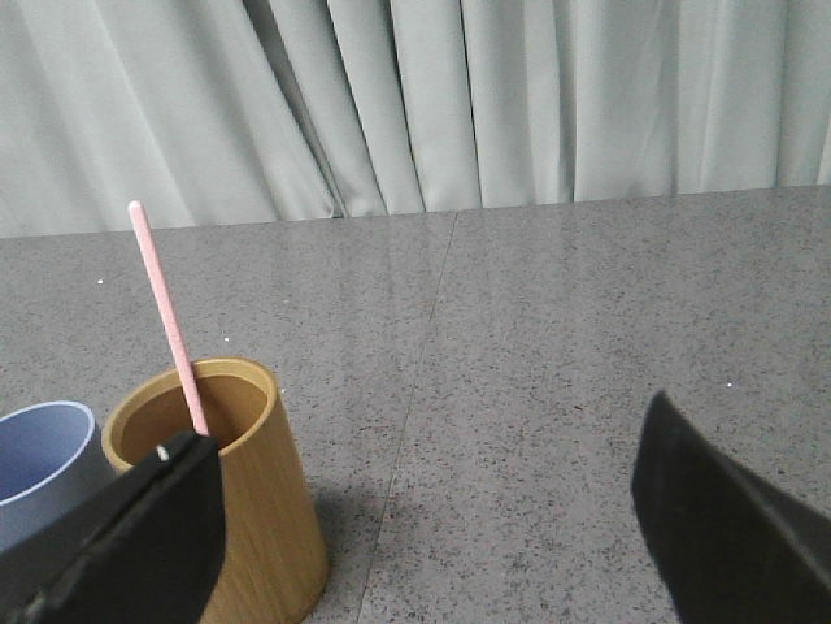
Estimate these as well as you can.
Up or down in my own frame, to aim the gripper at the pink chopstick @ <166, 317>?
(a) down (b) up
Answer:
(a) down
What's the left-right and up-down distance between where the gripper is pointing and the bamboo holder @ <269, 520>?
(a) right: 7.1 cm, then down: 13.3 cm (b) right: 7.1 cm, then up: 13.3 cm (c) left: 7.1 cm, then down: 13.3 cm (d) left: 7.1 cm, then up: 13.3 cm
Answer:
(c) left: 7.1 cm, then down: 13.3 cm
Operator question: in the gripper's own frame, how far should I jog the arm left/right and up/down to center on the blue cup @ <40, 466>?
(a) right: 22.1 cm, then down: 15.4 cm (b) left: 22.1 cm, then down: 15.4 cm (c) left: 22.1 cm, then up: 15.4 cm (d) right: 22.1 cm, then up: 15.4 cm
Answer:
(b) left: 22.1 cm, then down: 15.4 cm
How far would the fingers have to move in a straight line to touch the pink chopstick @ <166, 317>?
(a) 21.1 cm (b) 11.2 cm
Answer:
(a) 21.1 cm
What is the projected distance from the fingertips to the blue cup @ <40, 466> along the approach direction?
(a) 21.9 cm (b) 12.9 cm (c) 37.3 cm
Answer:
(a) 21.9 cm
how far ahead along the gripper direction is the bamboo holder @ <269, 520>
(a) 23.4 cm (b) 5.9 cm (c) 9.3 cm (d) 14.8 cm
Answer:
(d) 14.8 cm
